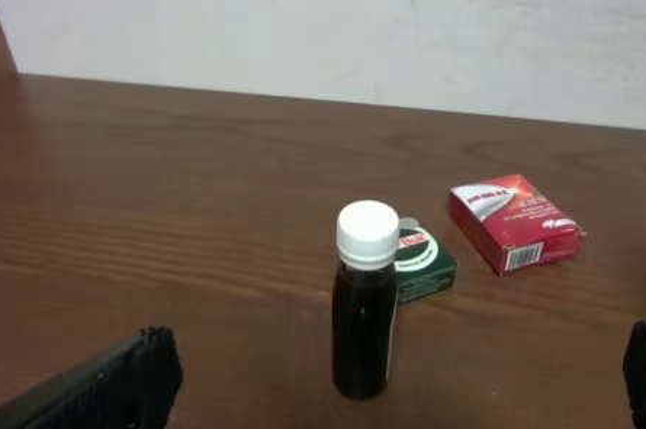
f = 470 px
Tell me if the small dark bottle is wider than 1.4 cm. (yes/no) Yes.
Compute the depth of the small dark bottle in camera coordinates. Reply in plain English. The small dark bottle lies at roughly 22.2 cm from the camera.
